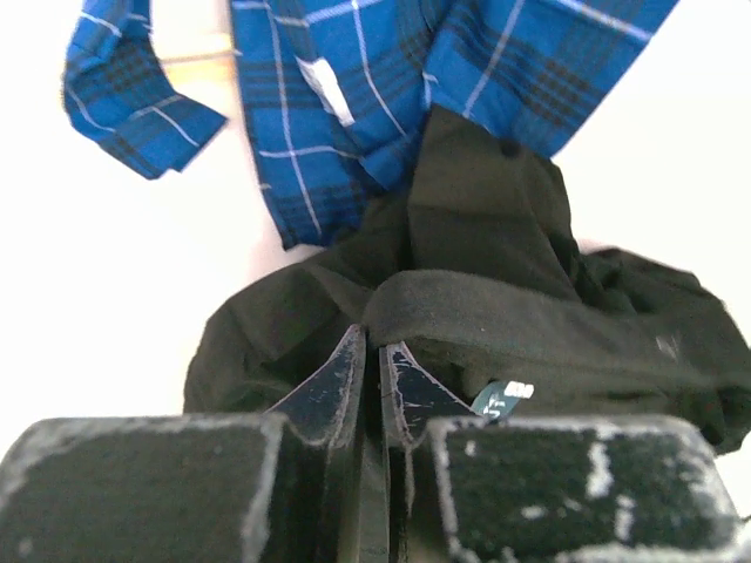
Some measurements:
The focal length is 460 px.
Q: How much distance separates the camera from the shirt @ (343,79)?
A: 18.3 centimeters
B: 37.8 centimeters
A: B
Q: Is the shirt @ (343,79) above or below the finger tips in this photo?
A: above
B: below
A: A
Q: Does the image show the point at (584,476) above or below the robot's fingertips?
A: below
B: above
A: A
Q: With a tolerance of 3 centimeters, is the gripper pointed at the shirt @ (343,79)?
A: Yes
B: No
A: B
